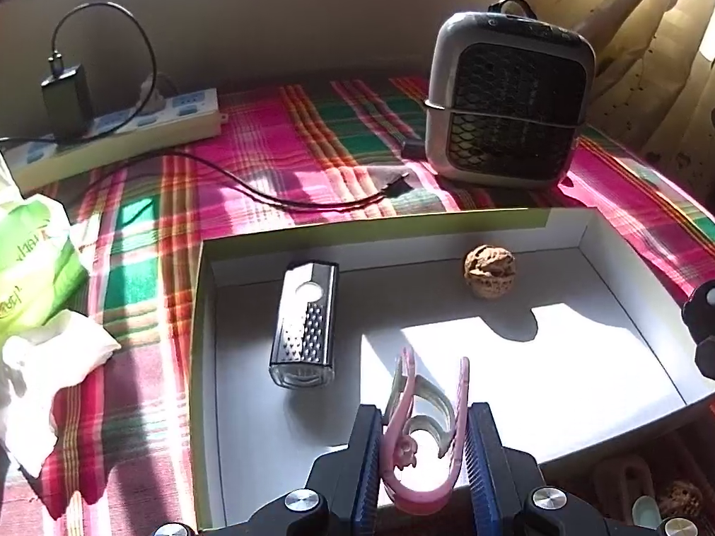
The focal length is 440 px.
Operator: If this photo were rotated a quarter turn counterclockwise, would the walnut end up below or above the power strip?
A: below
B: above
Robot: B
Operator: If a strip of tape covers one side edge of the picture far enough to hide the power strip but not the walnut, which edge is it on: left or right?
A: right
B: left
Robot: B
